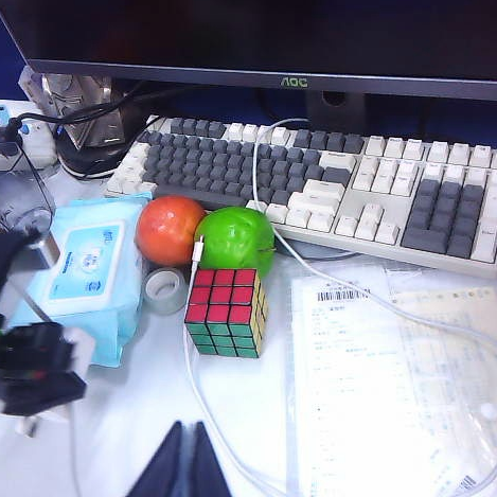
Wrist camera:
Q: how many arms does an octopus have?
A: an octopus has eight arms.
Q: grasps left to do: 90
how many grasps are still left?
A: there are 90 grasps left to do.
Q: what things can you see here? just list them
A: keyboard, monitor, red and green fruit, puzzle cube, tape roll, wipes pack, white cable, papers
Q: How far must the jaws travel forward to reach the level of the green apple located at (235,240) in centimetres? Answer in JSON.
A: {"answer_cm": 32}
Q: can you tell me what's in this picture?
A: it's a cluttered white desk with a keyboard under a monitor, some fruit, a colorful puzzle cube, a pack of wipes, cables and papers.
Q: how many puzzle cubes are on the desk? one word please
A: one
